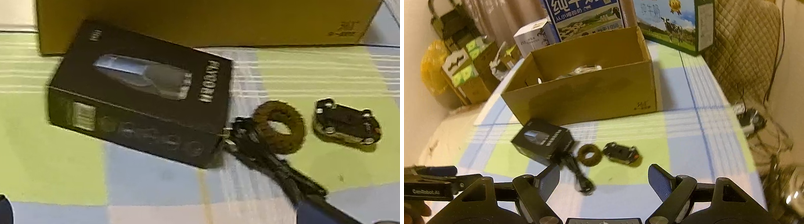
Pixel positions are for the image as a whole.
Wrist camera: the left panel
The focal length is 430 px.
The physical width of the black box at 142,92 comes out to 0.09 metres.
The maximum extent of the black box at 142,92 is roughly 0.13 metres.
The depth of the black box at 142,92 is 0.30 metres.
